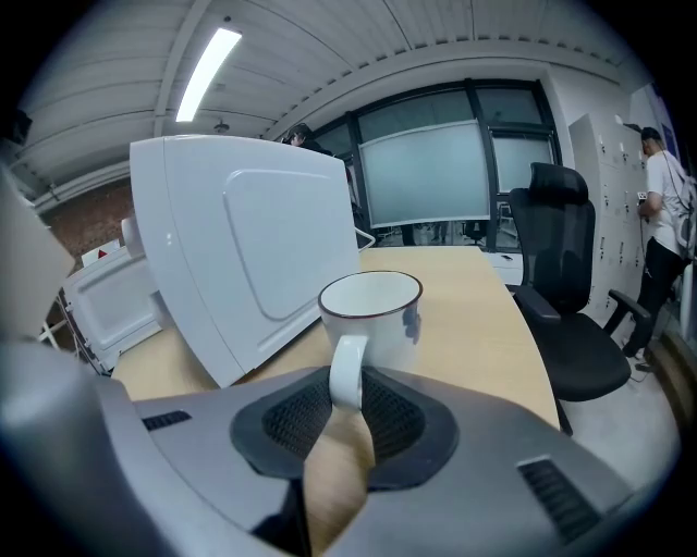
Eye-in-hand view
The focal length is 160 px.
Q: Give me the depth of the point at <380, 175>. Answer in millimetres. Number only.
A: 2133
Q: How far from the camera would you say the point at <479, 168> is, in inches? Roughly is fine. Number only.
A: 57
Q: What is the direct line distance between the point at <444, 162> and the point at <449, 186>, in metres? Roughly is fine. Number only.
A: 0.32
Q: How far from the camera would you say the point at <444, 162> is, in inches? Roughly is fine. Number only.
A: 64
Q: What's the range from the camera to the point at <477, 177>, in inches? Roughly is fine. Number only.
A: 59
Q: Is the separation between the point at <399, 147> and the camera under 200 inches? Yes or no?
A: yes
